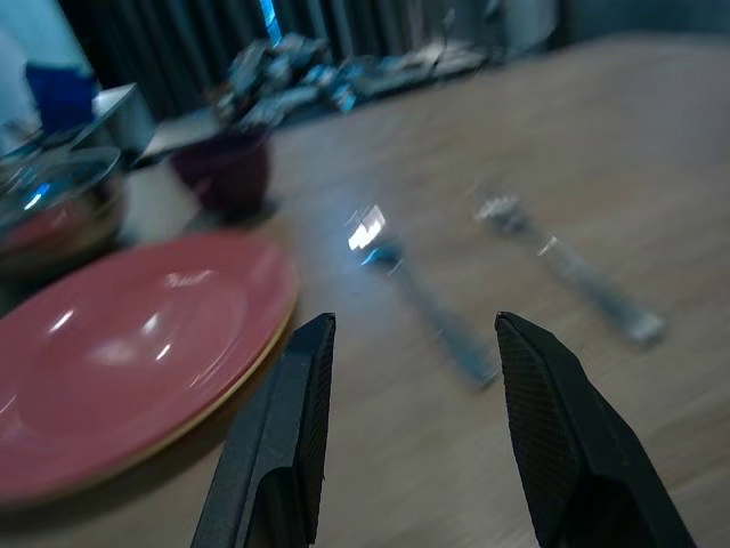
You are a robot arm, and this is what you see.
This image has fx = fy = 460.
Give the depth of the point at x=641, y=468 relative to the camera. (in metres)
0.074 m.
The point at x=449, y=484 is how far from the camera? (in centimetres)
17.2 cm.
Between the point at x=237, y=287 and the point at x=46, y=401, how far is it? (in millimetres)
122 mm.
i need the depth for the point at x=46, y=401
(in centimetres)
25.7 cm.
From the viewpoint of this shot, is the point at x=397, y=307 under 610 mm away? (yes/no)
Yes.
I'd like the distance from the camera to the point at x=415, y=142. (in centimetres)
51.2 cm.
